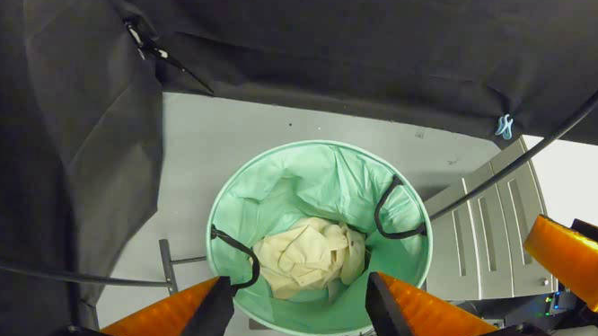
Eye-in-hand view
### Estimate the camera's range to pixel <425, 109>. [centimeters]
105.2 cm

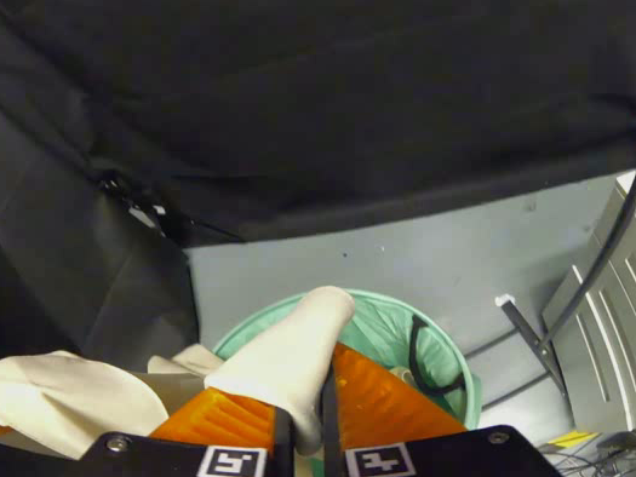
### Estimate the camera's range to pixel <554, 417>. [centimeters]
70.6 cm

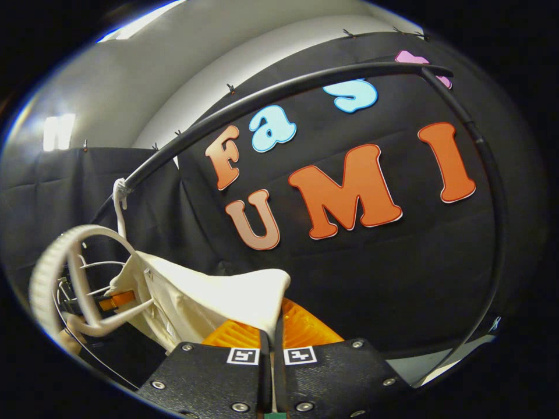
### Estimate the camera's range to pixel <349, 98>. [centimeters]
55.4 cm

